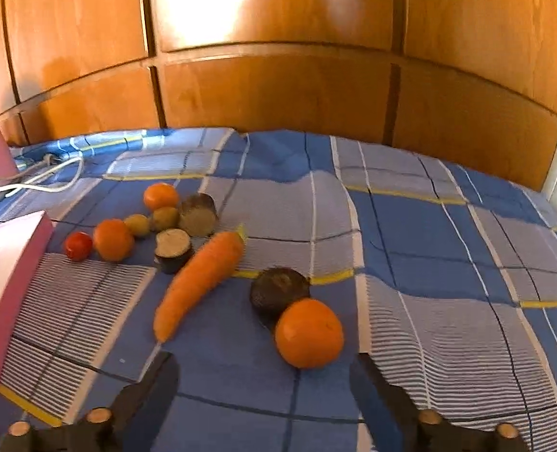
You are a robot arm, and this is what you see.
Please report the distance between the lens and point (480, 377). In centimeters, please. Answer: 14.7 cm
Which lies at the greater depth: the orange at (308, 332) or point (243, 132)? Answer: point (243, 132)
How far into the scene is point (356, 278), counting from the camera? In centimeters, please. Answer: 20.9 cm
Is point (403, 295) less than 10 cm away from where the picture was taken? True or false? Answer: false
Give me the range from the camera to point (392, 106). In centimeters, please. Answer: 43.4 cm
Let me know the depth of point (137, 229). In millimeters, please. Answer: 259 mm
